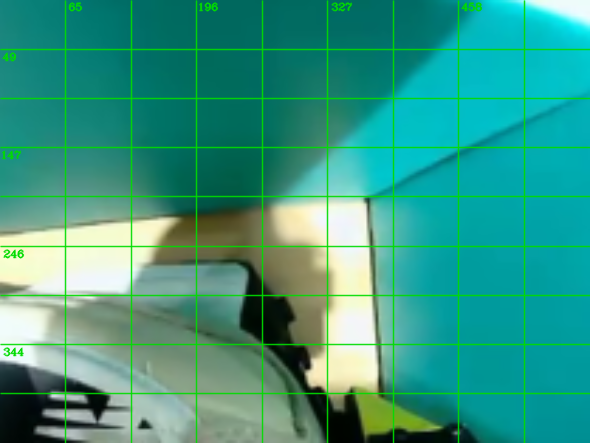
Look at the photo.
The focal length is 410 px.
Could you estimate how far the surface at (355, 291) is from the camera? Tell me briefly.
Approximately 6.6 inches.
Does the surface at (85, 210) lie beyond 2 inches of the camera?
Yes
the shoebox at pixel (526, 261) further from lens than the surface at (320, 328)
No
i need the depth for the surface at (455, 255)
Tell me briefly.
4.4 inches.
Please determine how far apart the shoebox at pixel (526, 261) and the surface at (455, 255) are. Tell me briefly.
Looks like 1.2 inches.
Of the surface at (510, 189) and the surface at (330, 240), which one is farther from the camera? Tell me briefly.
The surface at (330, 240), I'd say.
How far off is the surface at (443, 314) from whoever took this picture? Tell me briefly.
Around 4.7 inches.
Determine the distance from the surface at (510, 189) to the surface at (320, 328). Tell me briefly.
That's roughly 3.9 inches.
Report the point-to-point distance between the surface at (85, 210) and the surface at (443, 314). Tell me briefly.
approx 4.6 inches
